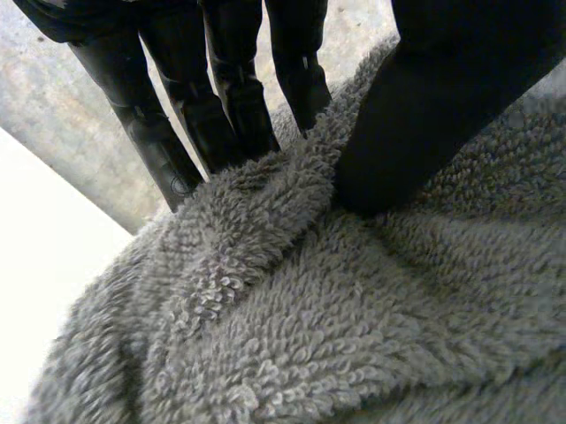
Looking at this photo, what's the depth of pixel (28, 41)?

437 mm

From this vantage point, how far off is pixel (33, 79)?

446 mm

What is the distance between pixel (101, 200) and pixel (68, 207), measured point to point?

51 mm

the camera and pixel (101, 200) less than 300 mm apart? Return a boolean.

False

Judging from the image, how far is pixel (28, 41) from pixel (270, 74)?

309 mm

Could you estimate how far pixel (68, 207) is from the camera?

429 mm

